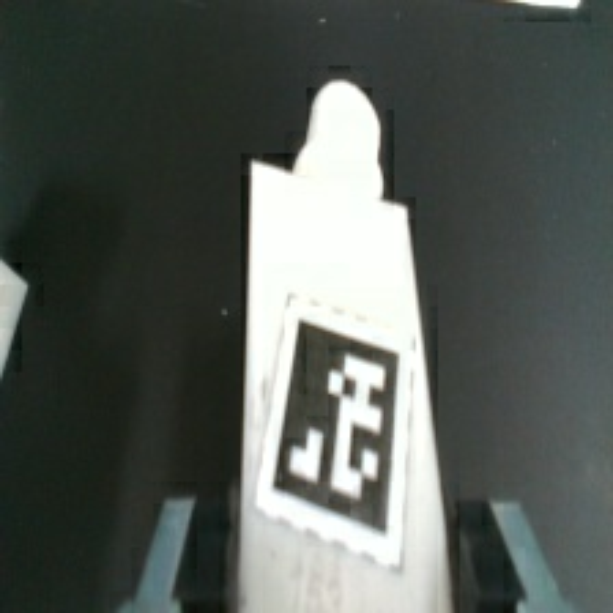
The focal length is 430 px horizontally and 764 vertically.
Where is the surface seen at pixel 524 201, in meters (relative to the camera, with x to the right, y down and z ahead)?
(0.068, -0.018, 0.139)

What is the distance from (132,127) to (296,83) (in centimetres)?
5.8

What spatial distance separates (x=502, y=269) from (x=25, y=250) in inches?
5.75

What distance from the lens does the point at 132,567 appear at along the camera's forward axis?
0.10m

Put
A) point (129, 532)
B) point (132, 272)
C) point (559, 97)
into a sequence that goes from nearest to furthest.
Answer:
point (129, 532)
point (132, 272)
point (559, 97)

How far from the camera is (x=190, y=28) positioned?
167 millimetres

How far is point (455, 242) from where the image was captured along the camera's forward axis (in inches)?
5.29

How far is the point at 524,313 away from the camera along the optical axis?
0.414ft

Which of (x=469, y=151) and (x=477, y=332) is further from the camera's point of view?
(x=469, y=151)

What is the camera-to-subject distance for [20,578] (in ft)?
0.34

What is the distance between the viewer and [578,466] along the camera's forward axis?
112 mm

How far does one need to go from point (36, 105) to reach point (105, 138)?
0.091 ft

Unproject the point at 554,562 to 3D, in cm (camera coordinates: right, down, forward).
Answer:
(5.8, 3.5, 10.4)

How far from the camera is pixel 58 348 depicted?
0.405 feet

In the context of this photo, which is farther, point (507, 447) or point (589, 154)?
point (589, 154)

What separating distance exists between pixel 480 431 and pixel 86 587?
101mm

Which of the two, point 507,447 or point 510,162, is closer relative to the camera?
point 507,447

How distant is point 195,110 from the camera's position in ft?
0.50

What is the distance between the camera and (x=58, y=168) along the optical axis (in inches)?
5.68

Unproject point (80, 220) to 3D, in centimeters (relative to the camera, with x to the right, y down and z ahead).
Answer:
(-7.3, -1.5, 13.8)

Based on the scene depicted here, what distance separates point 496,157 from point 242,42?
0.10 m

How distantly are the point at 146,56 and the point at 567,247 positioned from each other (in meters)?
0.15

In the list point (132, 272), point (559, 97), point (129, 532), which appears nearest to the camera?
point (129, 532)
